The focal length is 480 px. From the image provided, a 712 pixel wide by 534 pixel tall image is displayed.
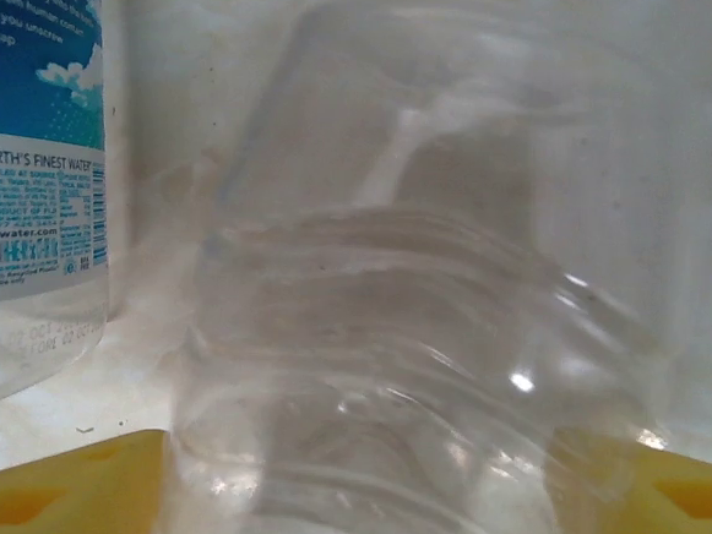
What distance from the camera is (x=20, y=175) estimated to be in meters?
0.09

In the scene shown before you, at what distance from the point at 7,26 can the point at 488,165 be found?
9.1cm

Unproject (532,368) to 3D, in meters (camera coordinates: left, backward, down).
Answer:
(-0.039, -0.107, 0.023)

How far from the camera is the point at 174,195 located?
117mm

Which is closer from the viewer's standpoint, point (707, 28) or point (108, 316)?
point (707, 28)

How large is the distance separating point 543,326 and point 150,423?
102 mm

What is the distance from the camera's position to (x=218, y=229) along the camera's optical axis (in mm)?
116

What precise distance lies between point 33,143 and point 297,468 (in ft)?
0.30

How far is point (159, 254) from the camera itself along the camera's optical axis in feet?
0.39

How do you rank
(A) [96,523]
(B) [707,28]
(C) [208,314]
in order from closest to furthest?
(A) [96,523], (B) [707,28], (C) [208,314]

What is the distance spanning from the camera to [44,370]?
0.10 m

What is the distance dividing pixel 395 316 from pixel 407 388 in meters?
0.02

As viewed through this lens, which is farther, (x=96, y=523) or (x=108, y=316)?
(x=108, y=316)

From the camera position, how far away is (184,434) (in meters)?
0.12

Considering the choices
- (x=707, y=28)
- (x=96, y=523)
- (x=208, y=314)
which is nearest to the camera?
(x=96, y=523)

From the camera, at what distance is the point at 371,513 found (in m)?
0.12

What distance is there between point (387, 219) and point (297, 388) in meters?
0.05

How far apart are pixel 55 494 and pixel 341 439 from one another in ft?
0.21

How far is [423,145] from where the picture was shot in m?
0.10

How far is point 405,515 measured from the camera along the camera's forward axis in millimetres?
117

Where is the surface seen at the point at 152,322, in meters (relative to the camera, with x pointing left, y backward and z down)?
(0.052, -0.122, 0.014)

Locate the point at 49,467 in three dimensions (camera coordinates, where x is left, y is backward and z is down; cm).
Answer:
(4.7, -7.4, 3.1)
